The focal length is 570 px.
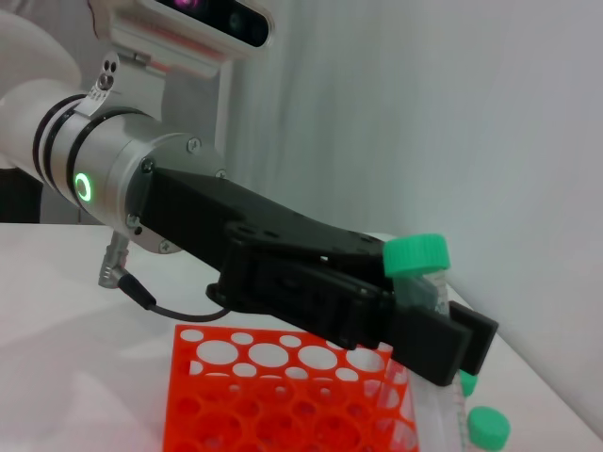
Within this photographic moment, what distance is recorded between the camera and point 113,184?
0.19 metres

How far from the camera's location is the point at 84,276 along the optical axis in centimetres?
52.2

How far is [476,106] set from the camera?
2.085ft

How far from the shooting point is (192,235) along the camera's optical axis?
0.17 m

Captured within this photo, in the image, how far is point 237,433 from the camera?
35.6cm

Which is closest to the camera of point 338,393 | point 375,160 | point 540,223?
point 338,393

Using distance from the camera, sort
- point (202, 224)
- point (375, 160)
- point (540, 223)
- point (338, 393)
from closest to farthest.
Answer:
point (202, 224)
point (338, 393)
point (540, 223)
point (375, 160)

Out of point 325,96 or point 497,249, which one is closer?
point 497,249

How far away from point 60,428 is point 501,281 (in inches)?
16.86

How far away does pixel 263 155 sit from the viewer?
4.607 feet

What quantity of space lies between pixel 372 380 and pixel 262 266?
10.98 inches

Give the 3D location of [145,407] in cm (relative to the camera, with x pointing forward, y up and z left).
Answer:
(39.1, -12.3, 11.0)

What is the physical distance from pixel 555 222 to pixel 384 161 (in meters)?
0.34

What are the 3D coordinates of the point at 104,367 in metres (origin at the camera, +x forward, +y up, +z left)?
(0.420, -0.103, 0.149)

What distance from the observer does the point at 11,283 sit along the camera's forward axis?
1.610 ft

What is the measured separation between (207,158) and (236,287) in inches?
2.69

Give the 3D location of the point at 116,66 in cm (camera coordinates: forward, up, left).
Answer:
(21.5, 6.0, 7.2)

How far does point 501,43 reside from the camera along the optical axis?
1.976ft

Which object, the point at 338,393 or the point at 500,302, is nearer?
the point at 338,393

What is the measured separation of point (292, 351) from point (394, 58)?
0.53 m

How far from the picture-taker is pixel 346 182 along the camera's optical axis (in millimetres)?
950

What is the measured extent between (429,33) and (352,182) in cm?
27.5

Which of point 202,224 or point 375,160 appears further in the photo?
point 375,160
